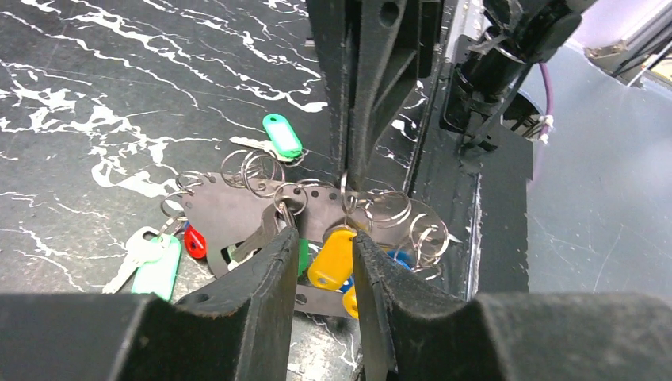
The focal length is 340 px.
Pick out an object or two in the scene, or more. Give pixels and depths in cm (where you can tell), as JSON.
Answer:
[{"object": "keyring", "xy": [226, 208]}, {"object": "keys", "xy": [333, 258], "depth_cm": 18.2}]

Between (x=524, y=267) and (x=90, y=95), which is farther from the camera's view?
(x=524, y=267)

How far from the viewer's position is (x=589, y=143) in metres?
0.443

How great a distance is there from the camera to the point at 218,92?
0.302m

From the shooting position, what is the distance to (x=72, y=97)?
0.258 metres

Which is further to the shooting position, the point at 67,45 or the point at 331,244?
the point at 67,45

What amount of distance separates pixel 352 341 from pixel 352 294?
0.052 metres

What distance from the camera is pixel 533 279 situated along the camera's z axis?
0.295 m

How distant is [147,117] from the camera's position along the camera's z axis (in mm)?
267

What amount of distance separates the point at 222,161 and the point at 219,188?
9.2 centimetres

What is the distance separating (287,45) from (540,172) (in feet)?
1.021

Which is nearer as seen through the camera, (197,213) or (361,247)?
(361,247)

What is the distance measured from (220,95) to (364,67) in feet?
0.622

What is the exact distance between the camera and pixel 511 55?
35.3cm

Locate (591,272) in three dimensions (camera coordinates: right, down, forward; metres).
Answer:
(0.248, 0.074, 0.320)

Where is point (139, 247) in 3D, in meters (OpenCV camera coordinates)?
(-0.121, 0.034, 0.215)

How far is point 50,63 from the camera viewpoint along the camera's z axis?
26.8 centimetres

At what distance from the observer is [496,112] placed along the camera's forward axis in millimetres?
363
